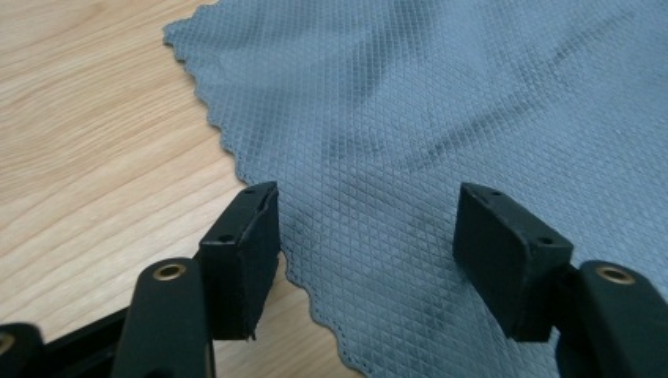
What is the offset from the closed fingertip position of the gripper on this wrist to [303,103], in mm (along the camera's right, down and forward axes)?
(-22, -42, 22)

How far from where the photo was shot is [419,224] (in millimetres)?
97

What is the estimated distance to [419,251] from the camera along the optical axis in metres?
0.093

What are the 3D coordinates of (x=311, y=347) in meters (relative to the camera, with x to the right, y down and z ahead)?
(-0.006, 0.044, 0.095)

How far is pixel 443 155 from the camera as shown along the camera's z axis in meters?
0.124

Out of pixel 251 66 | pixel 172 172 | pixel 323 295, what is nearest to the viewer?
pixel 323 295

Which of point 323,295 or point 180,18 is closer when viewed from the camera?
point 323,295

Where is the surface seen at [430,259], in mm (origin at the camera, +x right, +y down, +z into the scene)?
(26, 19, 92)

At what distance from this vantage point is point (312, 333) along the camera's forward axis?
96 mm

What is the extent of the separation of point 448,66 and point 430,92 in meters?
0.017

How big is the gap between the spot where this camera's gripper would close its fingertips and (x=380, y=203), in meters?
0.006

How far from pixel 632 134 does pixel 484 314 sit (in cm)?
9.2

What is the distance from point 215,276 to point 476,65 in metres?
0.135

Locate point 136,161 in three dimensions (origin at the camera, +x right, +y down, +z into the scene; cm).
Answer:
(-7.2, -1.0, 12.3)

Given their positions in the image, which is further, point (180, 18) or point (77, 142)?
point (180, 18)

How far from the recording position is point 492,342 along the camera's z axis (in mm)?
95

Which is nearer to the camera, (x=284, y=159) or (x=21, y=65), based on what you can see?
(x=284, y=159)

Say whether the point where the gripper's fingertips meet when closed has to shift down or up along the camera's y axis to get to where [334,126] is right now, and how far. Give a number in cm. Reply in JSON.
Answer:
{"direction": "up", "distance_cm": 3.1}

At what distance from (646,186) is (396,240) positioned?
0.304 feet

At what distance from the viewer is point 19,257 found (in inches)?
4.20

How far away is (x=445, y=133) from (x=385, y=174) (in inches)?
1.19

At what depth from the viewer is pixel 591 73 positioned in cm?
14.1

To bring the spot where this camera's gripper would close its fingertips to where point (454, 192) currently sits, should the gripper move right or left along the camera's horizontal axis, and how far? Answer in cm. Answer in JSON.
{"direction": "right", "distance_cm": 2.6}

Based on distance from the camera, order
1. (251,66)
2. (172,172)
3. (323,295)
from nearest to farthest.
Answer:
(323,295)
(172,172)
(251,66)

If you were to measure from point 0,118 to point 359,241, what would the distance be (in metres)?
0.148

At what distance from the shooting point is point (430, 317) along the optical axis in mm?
98

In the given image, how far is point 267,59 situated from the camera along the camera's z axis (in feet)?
0.484
